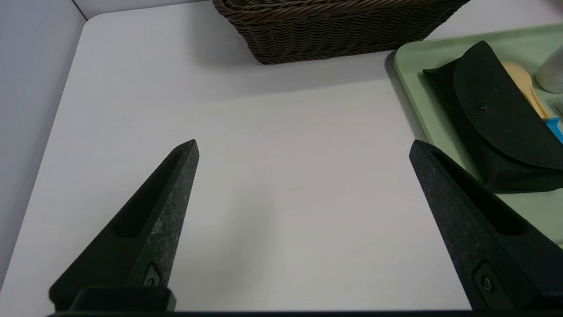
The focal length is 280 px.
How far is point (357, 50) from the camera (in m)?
0.363
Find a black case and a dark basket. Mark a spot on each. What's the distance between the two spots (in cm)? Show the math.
Black case: at (492, 114), depth ≈ 27.8 cm
Dark basket: at (334, 30), depth ≈ 31.6 cm
Difference in the image plane ≈ 18.0 cm
Depth difference = 31.6 - 27.8 = 3.8 cm
Straight-line distance = √(difference in the image plane² + depth difference²) = √(18.0² + 3.8²) = 18.4 cm
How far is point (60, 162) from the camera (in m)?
0.318
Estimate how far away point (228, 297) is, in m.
0.245
